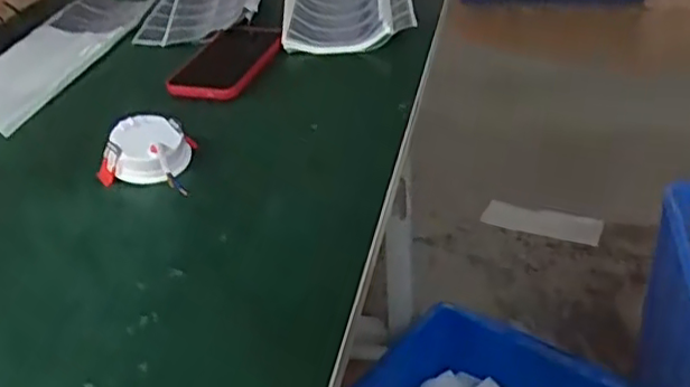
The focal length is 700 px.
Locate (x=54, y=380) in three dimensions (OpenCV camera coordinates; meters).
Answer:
(-0.177, 0.114, 0.428)

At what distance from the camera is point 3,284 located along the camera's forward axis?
0.503 meters

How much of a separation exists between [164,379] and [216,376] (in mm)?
34

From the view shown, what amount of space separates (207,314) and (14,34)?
0.598 m

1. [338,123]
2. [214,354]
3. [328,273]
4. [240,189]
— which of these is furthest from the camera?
[338,123]

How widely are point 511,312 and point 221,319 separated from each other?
3.717 ft

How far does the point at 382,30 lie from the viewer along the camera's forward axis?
0.800 meters

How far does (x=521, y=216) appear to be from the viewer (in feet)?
5.662

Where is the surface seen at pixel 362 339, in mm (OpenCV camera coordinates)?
(33, 276, 1328)

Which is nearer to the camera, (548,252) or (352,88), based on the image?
(352,88)

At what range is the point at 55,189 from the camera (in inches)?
24.10

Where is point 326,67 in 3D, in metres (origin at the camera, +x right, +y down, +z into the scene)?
(-0.020, -0.137, 0.763)

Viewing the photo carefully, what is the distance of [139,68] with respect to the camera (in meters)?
0.800

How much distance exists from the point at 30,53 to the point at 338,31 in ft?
1.198

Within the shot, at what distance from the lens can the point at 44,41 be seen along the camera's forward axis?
85.5 centimetres

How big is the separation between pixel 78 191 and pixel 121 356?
21.1 centimetres

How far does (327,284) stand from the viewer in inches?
18.75

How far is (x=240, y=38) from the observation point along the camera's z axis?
2.796 feet

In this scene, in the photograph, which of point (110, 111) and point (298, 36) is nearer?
point (110, 111)

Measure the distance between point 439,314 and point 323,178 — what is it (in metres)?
0.650

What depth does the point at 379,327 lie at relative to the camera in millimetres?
1321

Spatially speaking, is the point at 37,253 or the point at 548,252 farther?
the point at 548,252

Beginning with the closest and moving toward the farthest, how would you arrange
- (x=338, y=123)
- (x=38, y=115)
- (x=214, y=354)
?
(x=214, y=354), (x=338, y=123), (x=38, y=115)
